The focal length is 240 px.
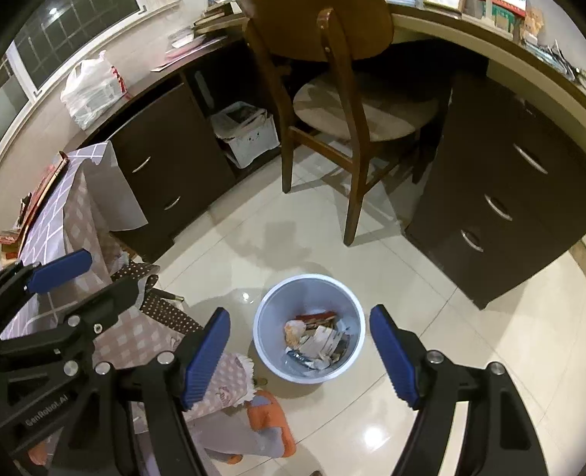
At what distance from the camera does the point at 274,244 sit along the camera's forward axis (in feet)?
2.979

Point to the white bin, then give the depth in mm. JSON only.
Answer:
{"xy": [258, 340], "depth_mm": 484}

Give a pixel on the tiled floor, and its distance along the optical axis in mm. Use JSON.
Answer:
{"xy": [431, 299], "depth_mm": 685}

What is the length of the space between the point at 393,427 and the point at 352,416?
0.476 feet

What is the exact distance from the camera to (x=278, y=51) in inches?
17.60

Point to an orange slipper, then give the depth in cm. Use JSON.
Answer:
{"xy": [272, 418], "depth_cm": 55.0}

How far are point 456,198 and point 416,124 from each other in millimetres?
222

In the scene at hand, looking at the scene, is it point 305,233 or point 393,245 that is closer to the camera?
point 393,245

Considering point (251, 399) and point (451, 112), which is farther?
point (251, 399)

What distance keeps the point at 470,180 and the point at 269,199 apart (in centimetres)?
79.4

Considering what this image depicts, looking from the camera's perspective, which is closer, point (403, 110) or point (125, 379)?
point (125, 379)

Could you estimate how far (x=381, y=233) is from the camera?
2.778 ft

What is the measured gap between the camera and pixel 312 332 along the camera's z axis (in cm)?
66.6

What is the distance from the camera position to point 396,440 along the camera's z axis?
0.471 meters

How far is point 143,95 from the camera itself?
0.566m

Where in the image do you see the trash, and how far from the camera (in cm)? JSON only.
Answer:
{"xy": [316, 343], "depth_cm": 62.0}

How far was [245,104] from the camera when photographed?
3.521 feet

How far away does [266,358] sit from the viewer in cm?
45.9

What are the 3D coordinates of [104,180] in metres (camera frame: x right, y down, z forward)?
(-0.402, -0.128, 0.373)

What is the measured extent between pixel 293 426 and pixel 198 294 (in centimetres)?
60.1

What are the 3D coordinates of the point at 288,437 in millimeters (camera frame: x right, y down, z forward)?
(-19, 607, 528)
